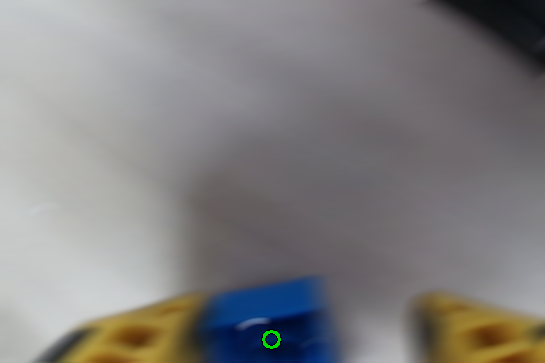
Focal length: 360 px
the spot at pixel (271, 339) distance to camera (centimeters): 8.7
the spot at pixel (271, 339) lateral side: left
